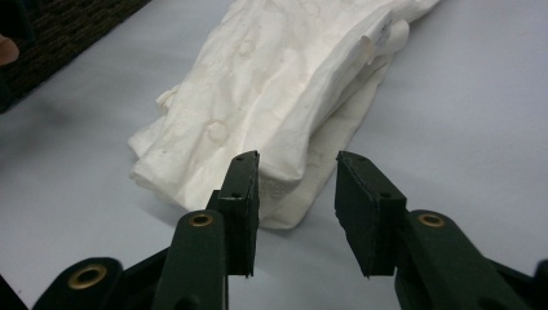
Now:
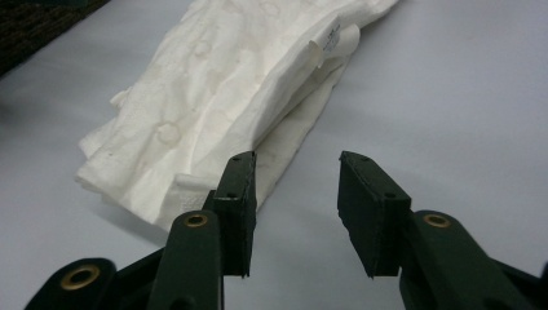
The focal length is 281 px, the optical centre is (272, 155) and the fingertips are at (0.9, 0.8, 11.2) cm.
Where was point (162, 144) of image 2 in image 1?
[212, 142]
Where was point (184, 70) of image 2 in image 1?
[229, 69]
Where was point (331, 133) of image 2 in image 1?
[378, 133]
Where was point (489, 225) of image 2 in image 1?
out of view
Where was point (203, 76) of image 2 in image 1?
[248, 76]
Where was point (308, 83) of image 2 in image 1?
[354, 81]
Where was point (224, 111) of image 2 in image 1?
[271, 110]
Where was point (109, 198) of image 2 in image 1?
[163, 194]
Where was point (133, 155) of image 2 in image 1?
[186, 153]
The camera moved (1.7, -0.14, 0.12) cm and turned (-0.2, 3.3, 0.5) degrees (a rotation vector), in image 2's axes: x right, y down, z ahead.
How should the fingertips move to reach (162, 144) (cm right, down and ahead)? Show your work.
In image 1: (212, 142)
Lens distortion: small
Corrected for the turn = (212, 142) rotated by (0.2, -3.3, -0.5) degrees = (195, 141)
Parallax in x = 195 - 162 = 33 px
Pixels from centre = 195 - 272 = -77 px
Depth = (focal length * move right - pixels from centre * move ahead) / parallax = (281 * 1.7 - (-77) * 0.12) / 33 = (477.7 - (-9.24)) / 33 = 486.94 / 33 = 14.8 cm
Right of the camera = (x - centre x) * depth / focal length = (162 - 272) * 14.8 / 281 = -5.8 cm
Down from the camera = (y - centre y) * depth / focal length = (144 - 155) * 14.8 / 281 = -0.6 cm
From the fingertips = (right, down, depth) - fingertips = (-5.8, -0.6, 14.8) - (0.9, 0.8, 11.2) = (-6.7, -1.4, 3.6) cm
Is that point where the fingertips would close? no
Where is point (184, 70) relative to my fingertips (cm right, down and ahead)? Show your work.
In image 1: (229, 69)
Lens distortion: small
Corrected for the turn = (229, 69) rotated by (0.2, -3.3, -0.5) degrees = (211, 67)
Parallax in x = 211 - 184 = 27 px
Pixels from centre = 211 - 272 = -61 px
Depth = (focal length * move right - pixels from centre * move ahead) / parallax = (281 * 1.7 - (-61) * 0.12) / 27 = (477.7 - (-7.32)) / 27 = 485.02 / 27 = 18.0 cm
Right of the camera = (x - centre x) * depth / focal length = (184 - 272) * 18.0 / 281 = -5.6 cm
Down from the camera = (y - centre y) * depth / focal length = (70 - 155) * 18.0 / 281 = -5.4 cm
From the fingertips = (right, down, depth) - fingertips = (-5.6, -5.4, 18.0) - (0.9, 0.8, 11.2) = (-6.5, -6.2, 6.8) cm
Is that point where the fingertips would close? no
